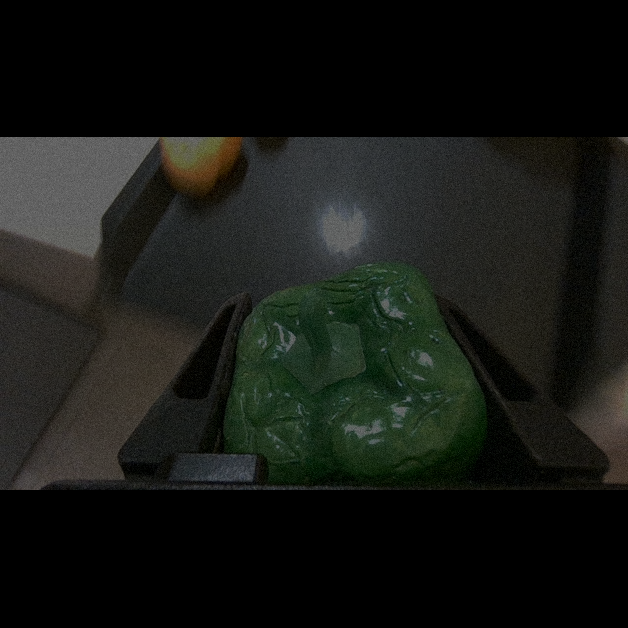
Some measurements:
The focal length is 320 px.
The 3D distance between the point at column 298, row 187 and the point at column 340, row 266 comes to 0.098 meters.
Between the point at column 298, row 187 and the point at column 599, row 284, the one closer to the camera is the point at column 599, row 284.
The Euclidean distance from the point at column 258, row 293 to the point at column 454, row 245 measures 0.163 meters.
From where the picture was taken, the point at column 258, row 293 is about 0.255 meters away.
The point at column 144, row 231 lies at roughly 0.309 meters from the camera.
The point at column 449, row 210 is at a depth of 0.269 meters.
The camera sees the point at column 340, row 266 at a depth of 0.260 meters.
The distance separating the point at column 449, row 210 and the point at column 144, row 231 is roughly 0.282 meters.
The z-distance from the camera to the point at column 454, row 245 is 0.256 meters.
